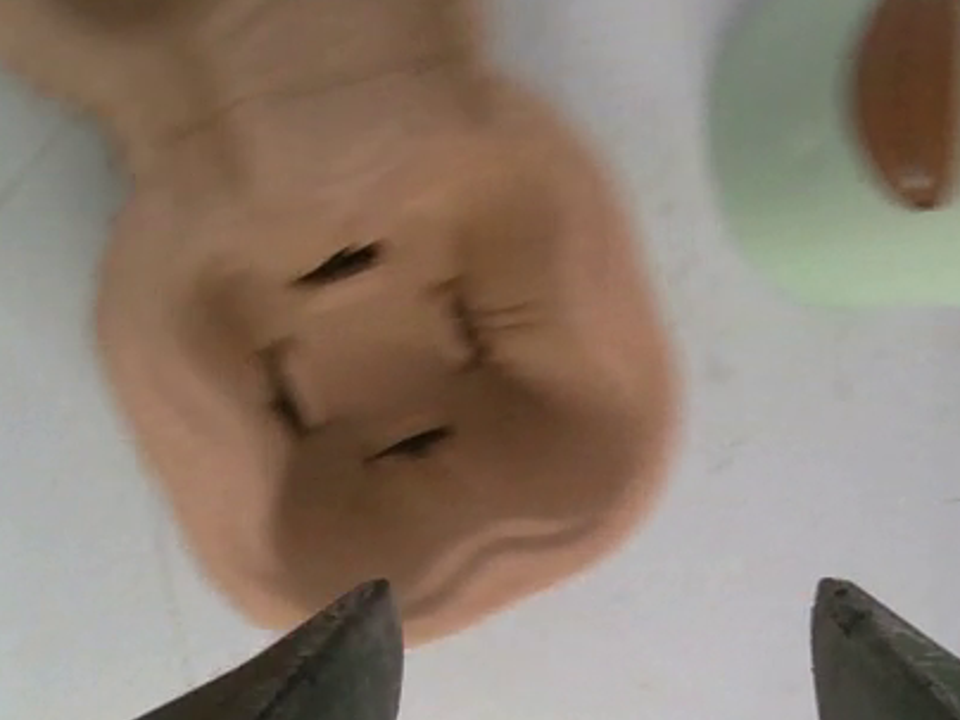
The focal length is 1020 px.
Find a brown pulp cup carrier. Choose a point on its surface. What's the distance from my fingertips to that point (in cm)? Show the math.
Where the fingertips would meet: at (605, 604), depth ≈ 14.9 cm
Brown pulp cup carrier: at (390, 360), depth ≈ 23.6 cm
Ahead = object depth - fingertip depth = 23.6 - 14.9 = 8.7 cm
Right of the fingertips ≈ -5.0 cm
Down from the fingertips ≈ -4.6 cm
Distance = √(ahead² + right² + down²) = √(8.7² + (-5.0)² + (-4.6)²) = 11.0 cm
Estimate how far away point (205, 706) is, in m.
0.098
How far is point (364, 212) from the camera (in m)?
0.219
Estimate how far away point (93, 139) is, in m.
0.233
